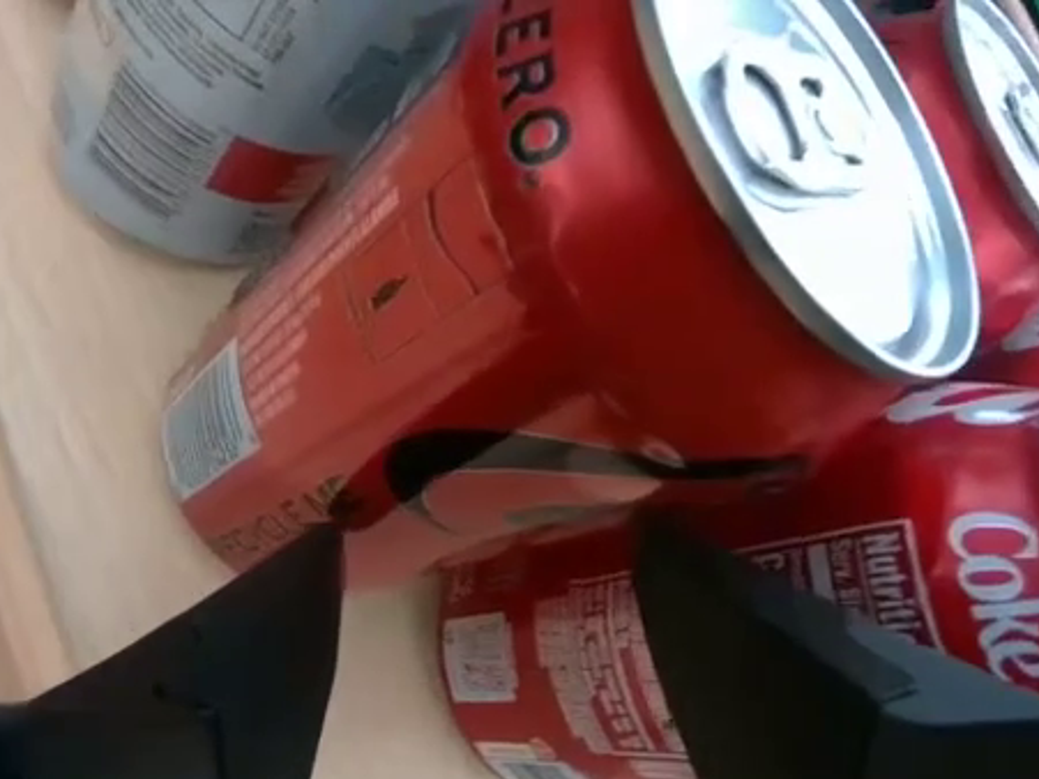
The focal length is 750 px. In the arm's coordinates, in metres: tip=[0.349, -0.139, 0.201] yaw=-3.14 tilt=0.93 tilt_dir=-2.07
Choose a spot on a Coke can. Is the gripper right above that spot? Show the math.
Coke can: pixel (563, 323)
Spot straight below the gripper: (497, 545)
Offset right in the picture ≈ -0.019 m (measured parallel to the ground, though from here the point appears right of the landing spot)
Offset up in the picture ≈ 0.013 m
Picture right, in the arm's axes = (cos(yaw), sin(yaw)) = (cos(-3.14), sin(-3.14)) = (-1.000, -0.002)
Picture up, in the arm's axes = (-sin(yaw), cos(yaw)) = (0.002, -1.000)
Move = offset right · picture right + offset up · picture up = -0.019 · (-1.000, -0.002) + 0.013 · (0.002, -1.000) = (0.019, -0.013) m
New position = tip + move = (0.349, -0.139) + (0.019, -0.013) = (0.368, -0.152) m
Distance to move = √(0.019² + (-0.013)²) = 0.023 m
Lined up (within 0.02 m)? 0.023 ≥ 0.02, so no
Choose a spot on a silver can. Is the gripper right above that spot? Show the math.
Silver can: pixel (210, 185)
Spot straight below the gripper: (497, 545)
Offset right in the picture ≈ -0.042 m
Offset up in the picture ≈ 0.068 m
Picture right, in the arm's axes = (cos(yaw), sin(yaw)) = (cos(-3.14), sin(-3.14)) = (-1.000, -0.002)
Picture up, in the arm's axes = (-sin(yaw), cos(yaw)) = (0.002, -1.000)
Move = offset right · picture right + offset up · picture up = -0.042 · (-1.000, -0.002) + 0.068 · (0.002, -1.000) = (0.042, -0.068) m
New position = tip + move = (0.349, -0.139) + (0.042, -0.068) = (0.391, -0.207) m
Distance to move = √(0.042² + (-0.068)²) = 0.080 m
Lined up (within 0.02 m)? 0.080 ≥ 0.02, so no
